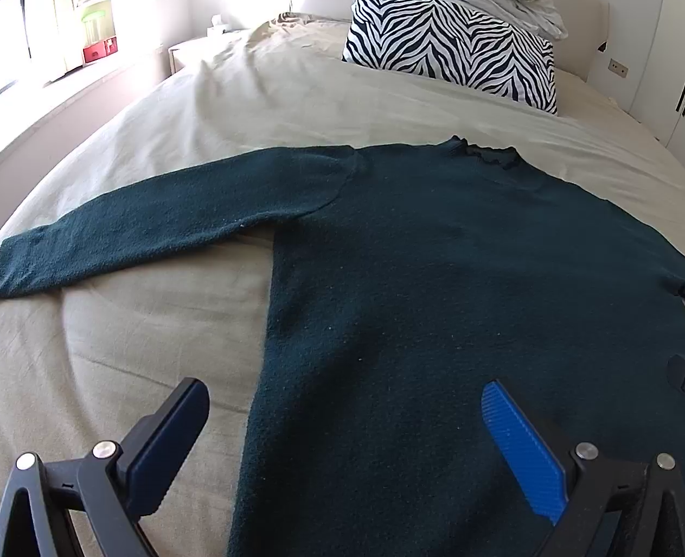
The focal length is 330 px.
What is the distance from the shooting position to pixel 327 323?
228 millimetres

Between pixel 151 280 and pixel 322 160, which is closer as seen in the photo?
pixel 151 280

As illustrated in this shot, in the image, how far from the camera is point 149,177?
325 millimetres

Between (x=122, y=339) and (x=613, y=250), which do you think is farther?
(x=613, y=250)

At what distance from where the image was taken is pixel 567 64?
132.1 centimetres

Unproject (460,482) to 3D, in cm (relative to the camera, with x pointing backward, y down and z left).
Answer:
(-16.0, 12.0, -7.0)

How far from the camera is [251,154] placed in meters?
0.351

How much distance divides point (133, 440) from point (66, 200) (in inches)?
15.83

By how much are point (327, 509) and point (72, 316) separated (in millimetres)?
244

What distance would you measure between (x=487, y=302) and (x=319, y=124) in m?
0.338

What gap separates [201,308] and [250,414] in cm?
8.8

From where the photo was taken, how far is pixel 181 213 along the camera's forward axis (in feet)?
0.941

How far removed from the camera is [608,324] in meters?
0.234

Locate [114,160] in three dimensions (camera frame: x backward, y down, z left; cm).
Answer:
(-35.9, -16.3, 31.7)

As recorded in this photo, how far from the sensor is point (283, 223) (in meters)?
0.287

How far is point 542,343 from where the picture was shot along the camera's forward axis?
0.741 ft

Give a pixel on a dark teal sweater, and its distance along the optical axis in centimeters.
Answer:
(452, 286), 25.9 centimeters

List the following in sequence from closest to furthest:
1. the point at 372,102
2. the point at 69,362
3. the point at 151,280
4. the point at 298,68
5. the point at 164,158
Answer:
the point at 69,362 → the point at 151,280 → the point at 164,158 → the point at 372,102 → the point at 298,68
